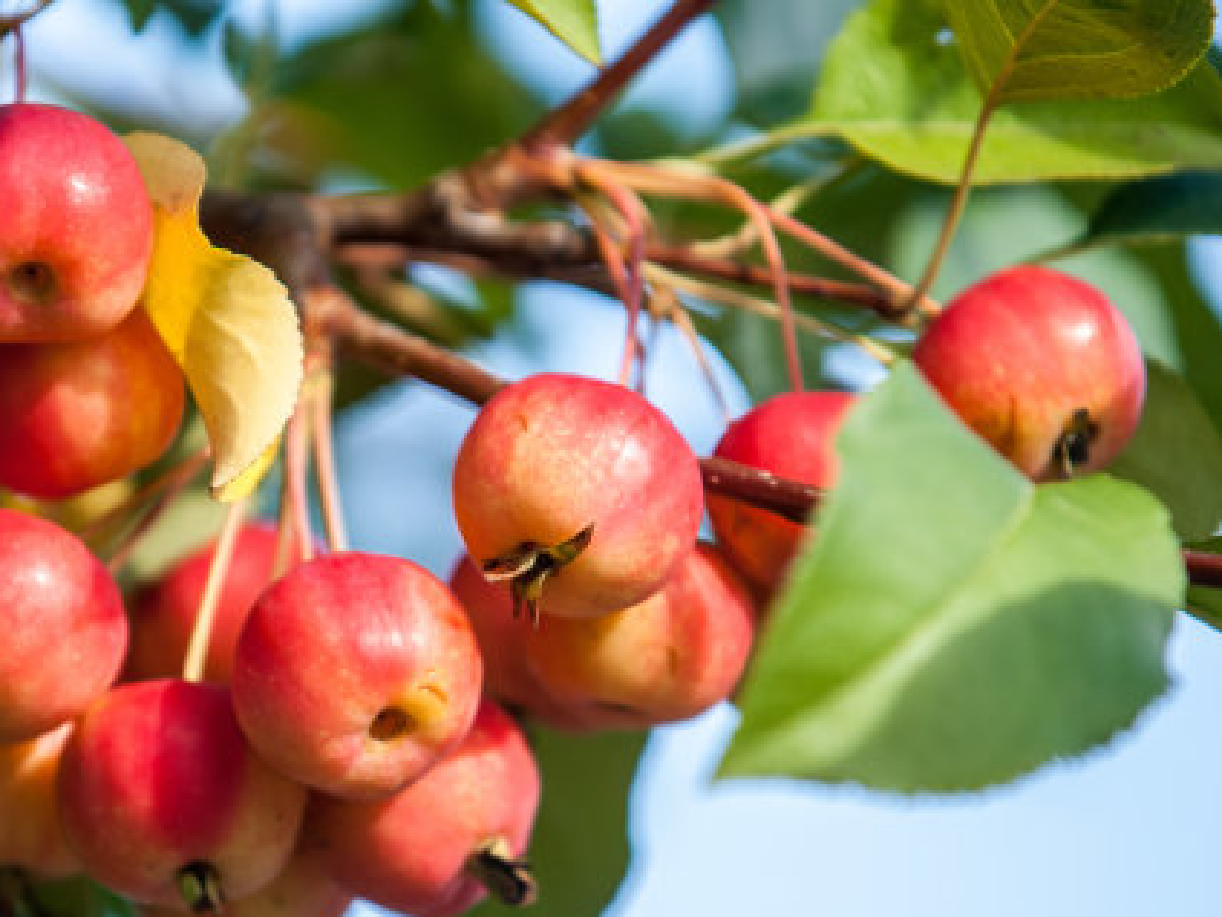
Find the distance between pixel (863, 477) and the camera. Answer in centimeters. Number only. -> 24.9
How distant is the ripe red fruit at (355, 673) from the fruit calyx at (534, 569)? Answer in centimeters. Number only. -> 2.1
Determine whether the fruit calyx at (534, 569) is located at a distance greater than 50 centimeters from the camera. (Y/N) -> N
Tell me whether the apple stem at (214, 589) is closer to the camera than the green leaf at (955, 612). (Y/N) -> N
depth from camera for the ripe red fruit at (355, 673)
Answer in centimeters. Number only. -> 30.0
